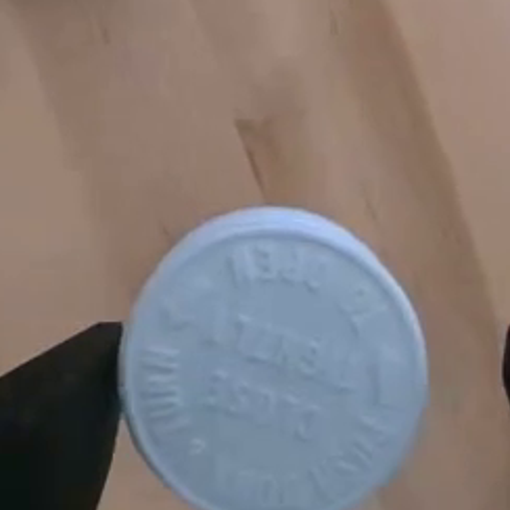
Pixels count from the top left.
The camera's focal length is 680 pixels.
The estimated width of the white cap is 42 millimeters.
